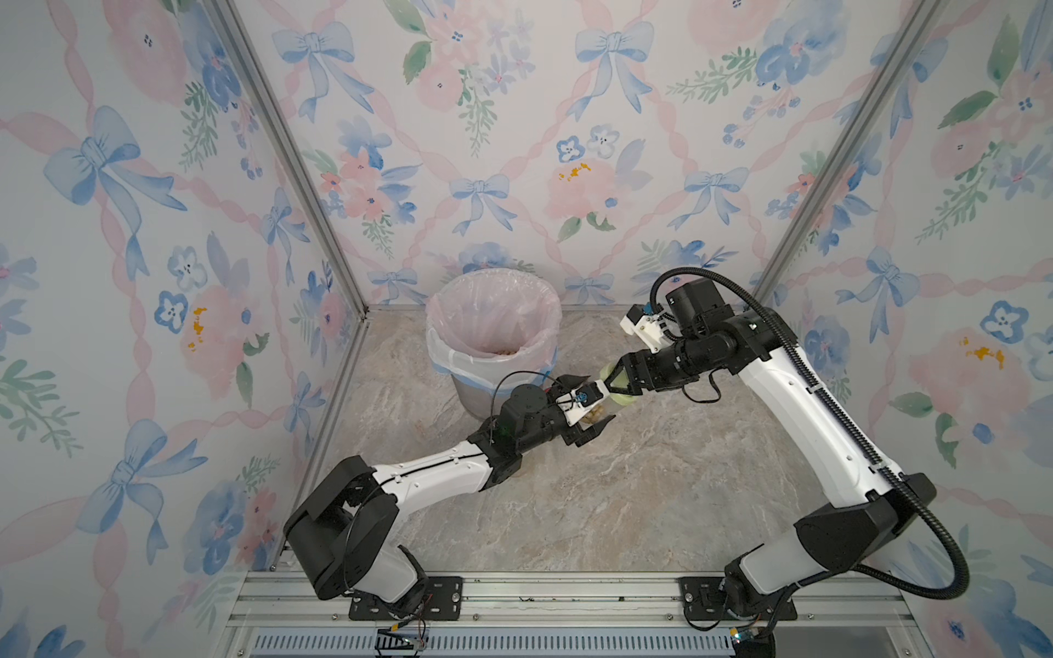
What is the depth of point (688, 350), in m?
0.596
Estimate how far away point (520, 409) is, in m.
0.613
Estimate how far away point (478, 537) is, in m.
0.830
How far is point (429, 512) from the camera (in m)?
0.863
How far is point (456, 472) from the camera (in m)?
0.553
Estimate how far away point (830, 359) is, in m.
0.951
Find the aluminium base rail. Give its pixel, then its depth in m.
(549, 617), 0.760 m
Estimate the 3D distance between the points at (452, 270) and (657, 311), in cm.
68.0
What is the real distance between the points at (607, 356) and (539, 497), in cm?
43.1
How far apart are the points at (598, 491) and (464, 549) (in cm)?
30.2
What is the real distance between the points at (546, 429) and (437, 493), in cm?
22.0
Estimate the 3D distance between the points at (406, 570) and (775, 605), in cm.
66.3
